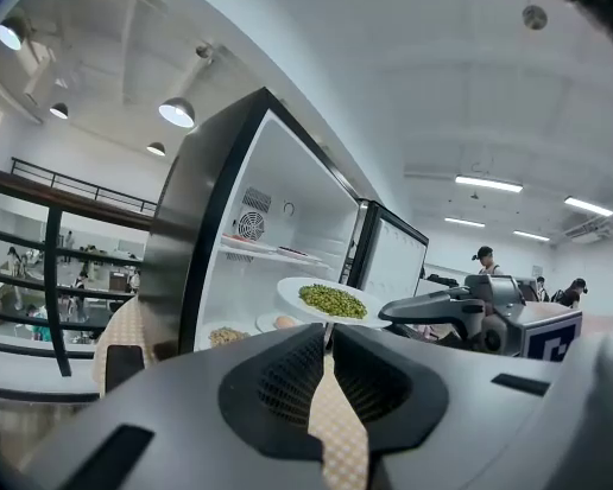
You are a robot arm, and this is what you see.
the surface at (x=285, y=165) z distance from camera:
34.9 centimeters
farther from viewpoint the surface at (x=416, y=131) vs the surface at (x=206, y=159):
the surface at (x=416, y=131)
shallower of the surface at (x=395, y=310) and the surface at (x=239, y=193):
the surface at (x=395, y=310)
